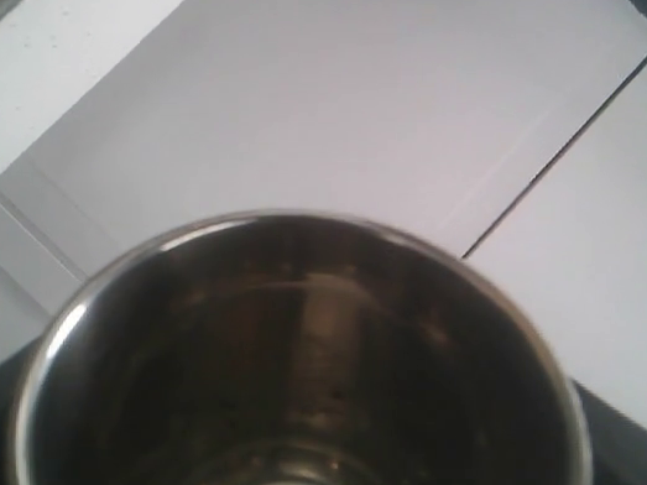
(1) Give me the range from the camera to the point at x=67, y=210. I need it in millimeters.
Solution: Roughly 810 mm.
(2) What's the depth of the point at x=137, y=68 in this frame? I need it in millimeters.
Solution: Roughly 824 mm.
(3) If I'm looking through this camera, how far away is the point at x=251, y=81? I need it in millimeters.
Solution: Roughly 841 mm.
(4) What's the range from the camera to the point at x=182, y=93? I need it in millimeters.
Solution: Roughly 830 mm.
